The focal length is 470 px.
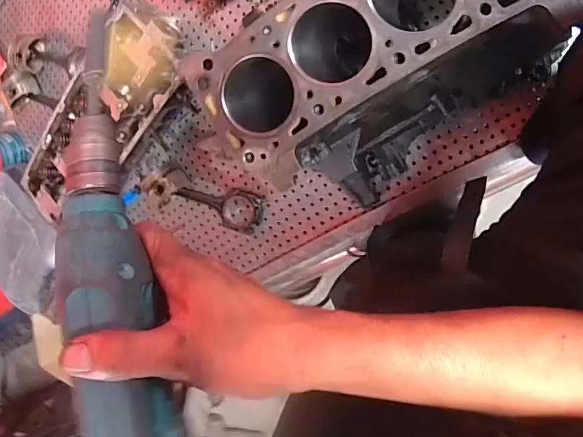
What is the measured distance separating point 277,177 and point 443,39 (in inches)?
7.59

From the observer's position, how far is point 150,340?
199 millimetres

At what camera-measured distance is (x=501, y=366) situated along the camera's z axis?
21.0cm

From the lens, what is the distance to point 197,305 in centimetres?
22.0

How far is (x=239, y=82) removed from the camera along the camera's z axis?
0.459 meters

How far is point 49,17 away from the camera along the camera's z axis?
2.445 ft

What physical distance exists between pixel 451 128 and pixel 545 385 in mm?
461

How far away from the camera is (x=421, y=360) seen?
0.215 meters

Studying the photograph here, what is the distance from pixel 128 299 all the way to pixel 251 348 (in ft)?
0.217

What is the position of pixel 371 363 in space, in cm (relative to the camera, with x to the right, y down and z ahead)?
(3.9, 7.0, 21.6)

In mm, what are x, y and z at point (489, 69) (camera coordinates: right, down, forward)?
(236, -187, 509)

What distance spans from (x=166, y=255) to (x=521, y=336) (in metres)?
0.194

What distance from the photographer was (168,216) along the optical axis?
2.648 ft

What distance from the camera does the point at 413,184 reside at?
25.10 inches

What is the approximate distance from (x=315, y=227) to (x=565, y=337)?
0.513m

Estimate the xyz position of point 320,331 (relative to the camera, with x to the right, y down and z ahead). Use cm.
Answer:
(1.4, 5.5, 22.2)

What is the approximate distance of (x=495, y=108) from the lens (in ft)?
1.828
